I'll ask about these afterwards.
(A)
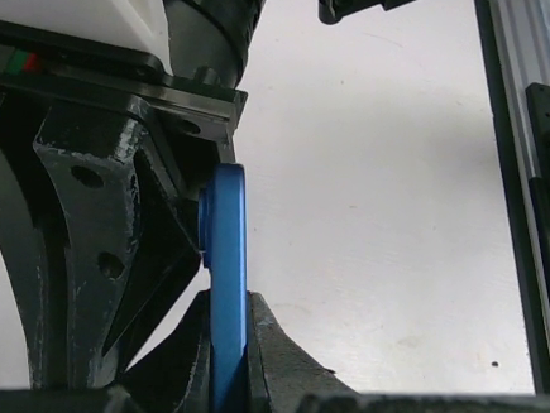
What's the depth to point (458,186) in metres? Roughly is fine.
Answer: ~0.53 m
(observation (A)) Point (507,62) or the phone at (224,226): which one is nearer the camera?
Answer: the phone at (224,226)
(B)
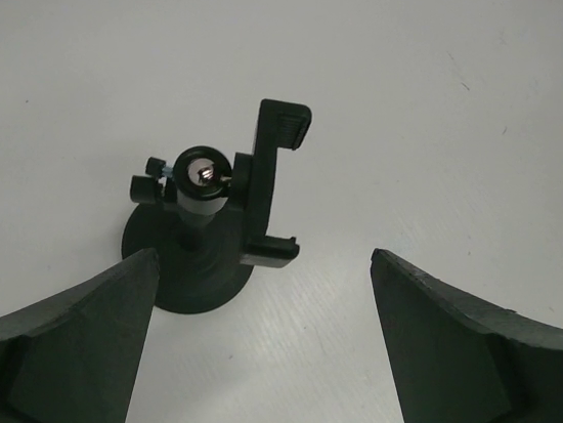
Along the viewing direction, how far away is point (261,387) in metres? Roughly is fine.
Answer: ~0.32 m
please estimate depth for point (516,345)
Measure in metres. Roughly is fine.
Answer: ~0.06 m
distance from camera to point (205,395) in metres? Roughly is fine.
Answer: ~0.31 m
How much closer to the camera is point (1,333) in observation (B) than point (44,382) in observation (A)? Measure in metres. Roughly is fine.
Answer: 0.09 m
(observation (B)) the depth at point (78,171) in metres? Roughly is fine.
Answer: ~0.34 m
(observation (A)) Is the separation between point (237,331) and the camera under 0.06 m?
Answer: no
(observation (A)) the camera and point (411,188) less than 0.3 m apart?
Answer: no
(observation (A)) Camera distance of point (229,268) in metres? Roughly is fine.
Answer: ~0.11 m
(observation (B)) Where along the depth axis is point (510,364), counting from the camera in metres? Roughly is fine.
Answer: ~0.07 m
